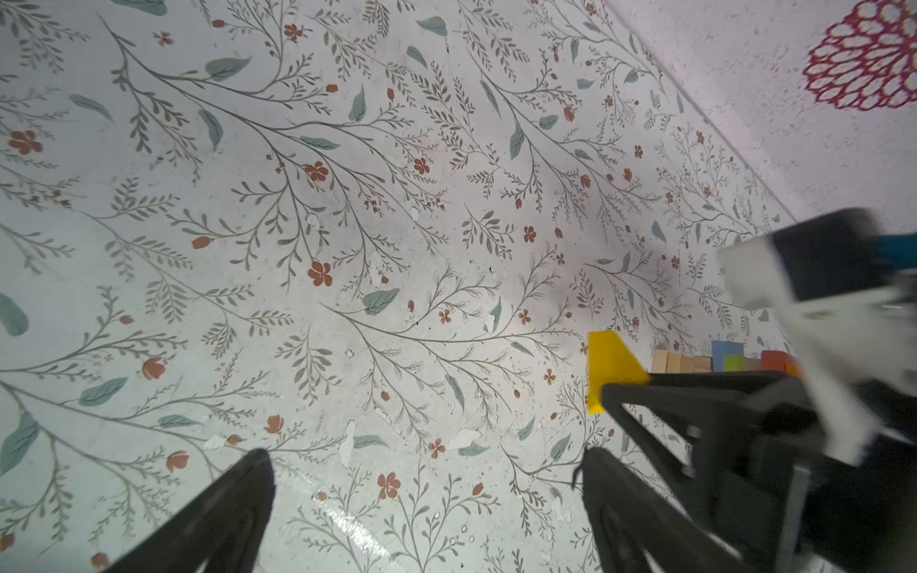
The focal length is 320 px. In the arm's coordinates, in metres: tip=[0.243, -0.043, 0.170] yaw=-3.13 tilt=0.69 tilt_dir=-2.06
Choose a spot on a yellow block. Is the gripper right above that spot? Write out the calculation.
Yellow block: pixel (616, 366)
Where the gripper would land: (348, 380)
Error right in the image ~ 0.175 m
Error up in the image ~ 0.011 m
Image right, in the arm's axes = (cos(yaw), sin(yaw)) = (cos(-3.13), sin(-3.13)) = (-1.000, -0.012)
Image up, in the arm's axes = (-sin(yaw), cos(yaw)) = (0.012, -1.000)
Move = error right * image right + error up * image up = 0.175 * (-1.000, -0.012) + 0.011 * (0.012, -1.000) = (-0.175, -0.013) m
Goal = tip + move = (0.243, -0.043) + (-0.175, -0.013) = (0.068, -0.056) m
Length of the move = sqrt((-0.175)**2 + (-0.013)**2) = 0.175 m
Lined up (within 0.02 m)? 0.175 >= 0.02, so no
